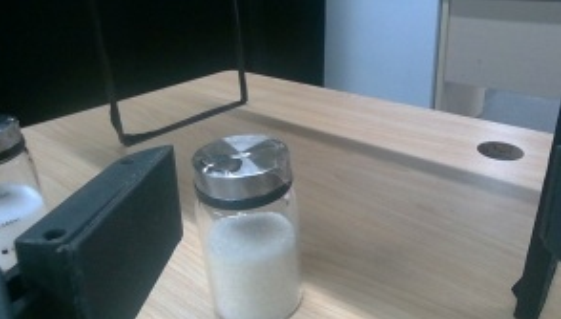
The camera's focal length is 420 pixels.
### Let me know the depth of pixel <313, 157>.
Estimated at 63.1 cm.

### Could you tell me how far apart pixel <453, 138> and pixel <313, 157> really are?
Looks like 24.4 cm.

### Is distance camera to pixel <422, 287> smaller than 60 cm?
yes

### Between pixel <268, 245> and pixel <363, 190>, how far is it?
Close to 24.9 cm.

